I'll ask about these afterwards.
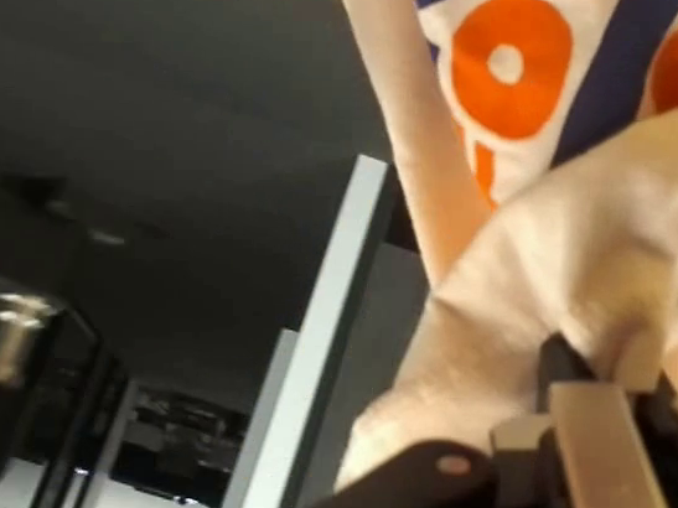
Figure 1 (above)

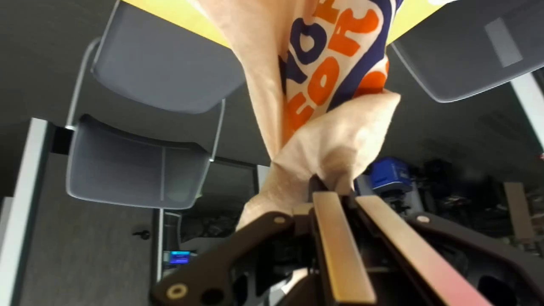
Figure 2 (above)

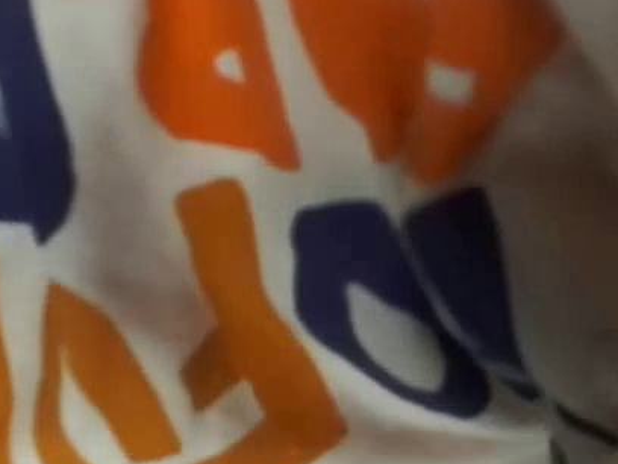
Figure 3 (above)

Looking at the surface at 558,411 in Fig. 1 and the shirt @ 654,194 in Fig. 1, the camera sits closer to the surface at 558,411 in Fig. 1.
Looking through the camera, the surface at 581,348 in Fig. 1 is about 0.15 m away.
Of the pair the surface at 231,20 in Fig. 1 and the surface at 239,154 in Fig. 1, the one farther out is the surface at 239,154 in Fig. 1.
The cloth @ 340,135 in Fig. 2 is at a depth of 0.16 m.
